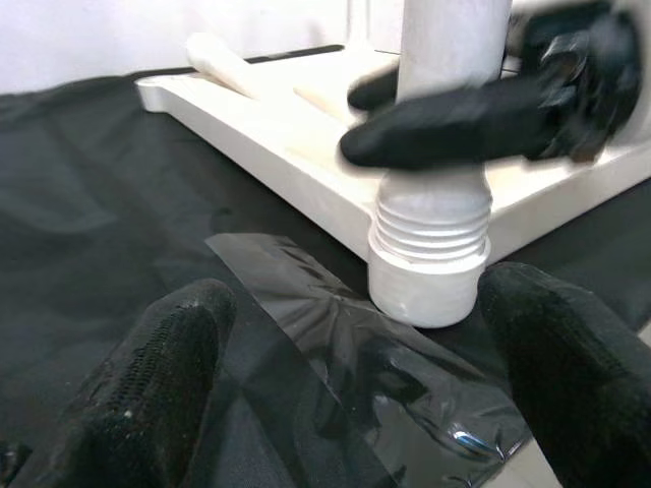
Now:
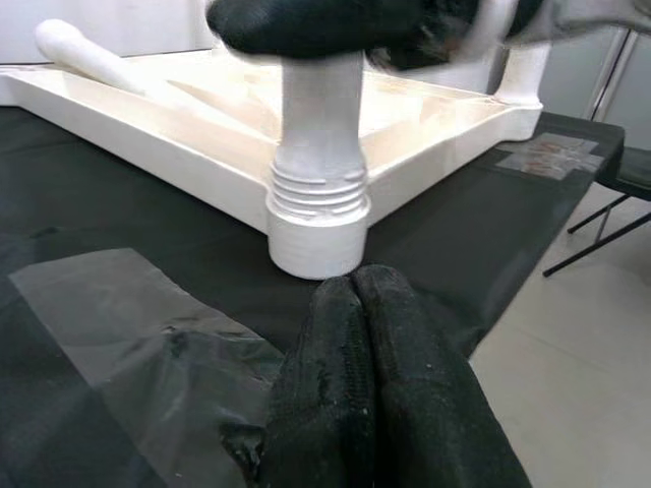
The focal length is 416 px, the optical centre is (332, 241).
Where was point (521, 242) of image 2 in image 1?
out of view
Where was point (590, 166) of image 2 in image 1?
out of view
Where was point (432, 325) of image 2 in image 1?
on the gripper
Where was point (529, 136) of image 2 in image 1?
out of view
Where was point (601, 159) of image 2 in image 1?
out of view
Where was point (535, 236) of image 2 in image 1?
out of view
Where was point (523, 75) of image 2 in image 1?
out of view
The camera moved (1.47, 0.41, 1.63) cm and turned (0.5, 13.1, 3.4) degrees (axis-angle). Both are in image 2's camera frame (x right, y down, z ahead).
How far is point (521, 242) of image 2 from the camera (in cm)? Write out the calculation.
In image 1: out of view, so can't triangulate
Estimated depth ≈ 27.8 cm
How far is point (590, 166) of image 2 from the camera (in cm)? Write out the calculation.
In image 1: out of view, so can't triangulate
Estimated depth ≈ 41.6 cm
